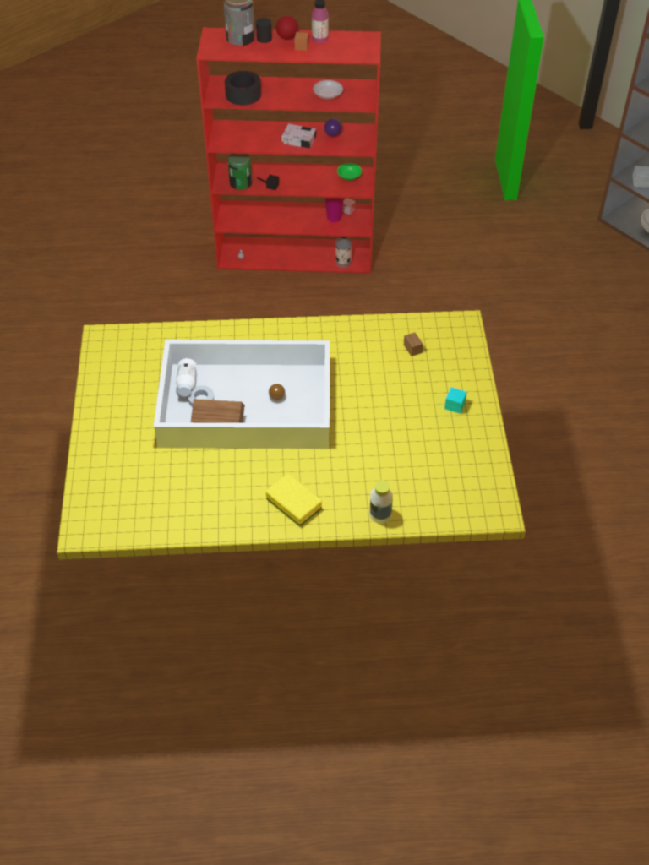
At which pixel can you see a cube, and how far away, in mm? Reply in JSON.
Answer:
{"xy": [455, 399], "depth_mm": 2511}

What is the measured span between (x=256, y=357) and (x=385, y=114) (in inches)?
84.47

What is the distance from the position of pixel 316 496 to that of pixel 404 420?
1.010 feet

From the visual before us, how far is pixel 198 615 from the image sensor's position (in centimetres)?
297.3

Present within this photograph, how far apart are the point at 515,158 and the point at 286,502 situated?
208.0cm

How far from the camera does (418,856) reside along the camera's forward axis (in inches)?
101.14

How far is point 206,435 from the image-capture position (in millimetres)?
2436

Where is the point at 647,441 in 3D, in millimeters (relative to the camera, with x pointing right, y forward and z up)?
(973, 3355, -27)

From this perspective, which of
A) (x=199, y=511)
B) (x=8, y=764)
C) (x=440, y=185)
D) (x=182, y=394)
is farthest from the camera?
(x=440, y=185)

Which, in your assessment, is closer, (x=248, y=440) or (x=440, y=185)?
(x=248, y=440)

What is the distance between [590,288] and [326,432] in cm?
169.4

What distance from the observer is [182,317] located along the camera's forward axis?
369.0 centimetres

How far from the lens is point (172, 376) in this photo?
8.544ft

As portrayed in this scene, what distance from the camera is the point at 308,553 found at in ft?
10.164

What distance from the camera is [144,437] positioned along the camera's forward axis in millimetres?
2490

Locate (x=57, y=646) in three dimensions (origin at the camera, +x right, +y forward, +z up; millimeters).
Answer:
(-699, 2914, -560)

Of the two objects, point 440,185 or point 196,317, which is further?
point 440,185

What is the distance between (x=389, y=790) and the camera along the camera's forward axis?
2.669 metres

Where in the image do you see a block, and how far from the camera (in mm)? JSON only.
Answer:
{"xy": [413, 344], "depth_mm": 2630}
